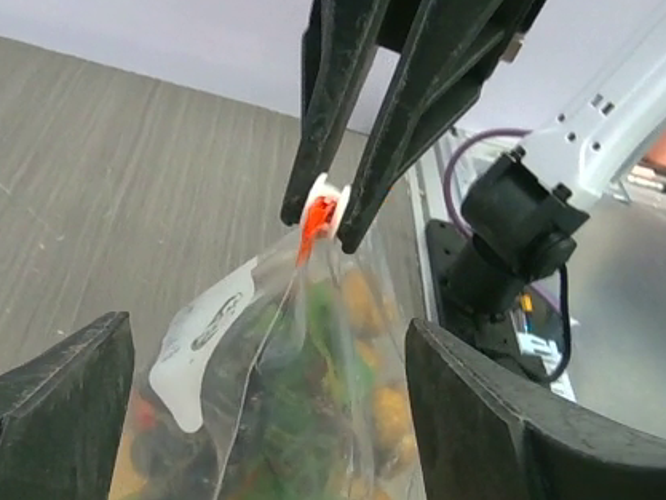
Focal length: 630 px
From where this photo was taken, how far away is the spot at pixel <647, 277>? about 72.1 cm
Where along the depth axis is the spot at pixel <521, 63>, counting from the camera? about 77.7 cm
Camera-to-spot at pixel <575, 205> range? about 47.8 cm
